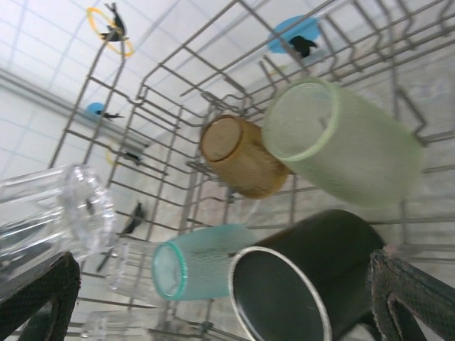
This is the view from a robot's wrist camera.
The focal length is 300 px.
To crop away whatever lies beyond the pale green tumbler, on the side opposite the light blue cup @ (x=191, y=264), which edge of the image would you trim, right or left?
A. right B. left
A.
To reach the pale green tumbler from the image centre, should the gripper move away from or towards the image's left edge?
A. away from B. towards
A.
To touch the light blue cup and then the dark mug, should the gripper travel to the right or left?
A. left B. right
B.
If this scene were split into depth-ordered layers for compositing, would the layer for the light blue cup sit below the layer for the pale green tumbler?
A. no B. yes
B.
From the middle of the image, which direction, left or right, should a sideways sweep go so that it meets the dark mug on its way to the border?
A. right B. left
A.
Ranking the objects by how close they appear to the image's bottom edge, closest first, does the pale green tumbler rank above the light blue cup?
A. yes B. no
B.
